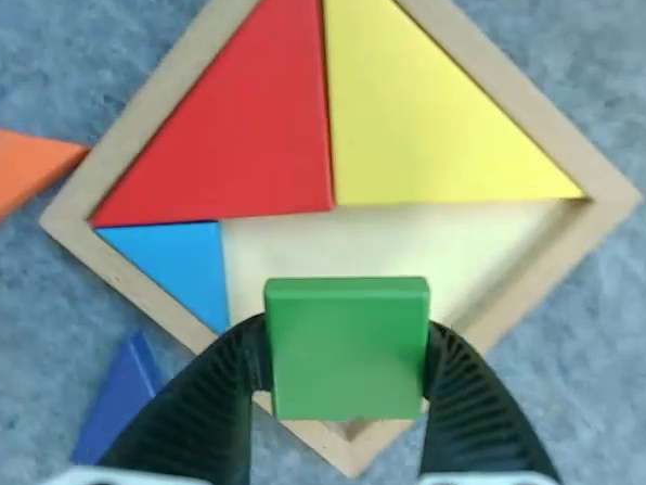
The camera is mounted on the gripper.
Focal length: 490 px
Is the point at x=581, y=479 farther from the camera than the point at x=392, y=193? yes
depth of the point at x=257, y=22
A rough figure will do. 13 cm
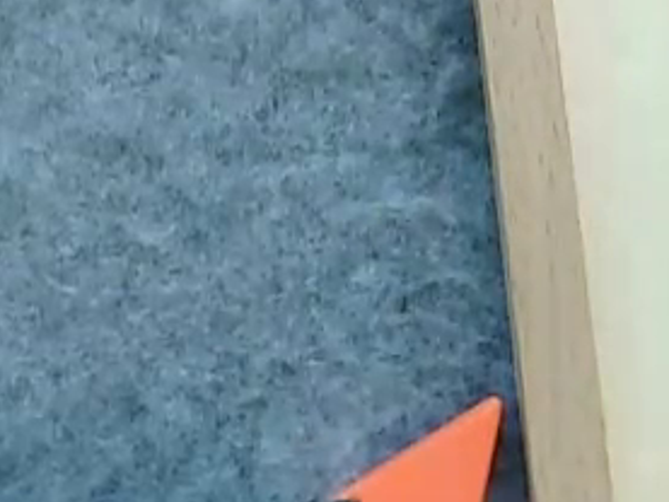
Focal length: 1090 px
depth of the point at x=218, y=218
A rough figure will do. 15 cm
